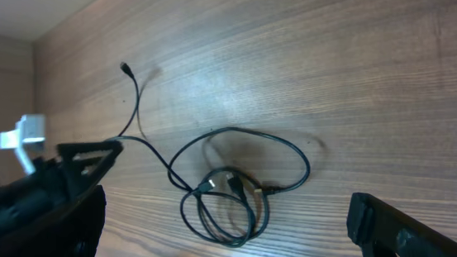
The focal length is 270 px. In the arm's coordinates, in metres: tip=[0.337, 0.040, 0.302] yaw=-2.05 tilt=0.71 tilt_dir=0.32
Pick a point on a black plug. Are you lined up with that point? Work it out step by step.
Black plug: at (235, 183)
Spot straight below the gripper: (352, 142)
Offset right in the picture ≈ -0.184 m
Offset up in the picture ≈ -0.080 m
Picture right, in the arm's axes = (cos(yaw), sin(yaw)) = (cos(-2.05), sin(-2.05)) = (-0.461, -0.887)
Picture up, in the arm's axes = (-sin(yaw), cos(yaw)) = (0.887, -0.461)
Move = offset right × picture right + offset up × picture up = -0.184 × (-0.461, -0.887) + (-0.080) × (0.887, -0.461) = (0.014, 0.200) m
New position = tip + move = (0.337, 0.040) + (0.014, 0.200) = (0.351, 0.240) m
Length of the move = √(0.014² + 0.200²) = 0.200 m
Lined up (within 0.02 m)? 0.200 ≥ 0.02, so no
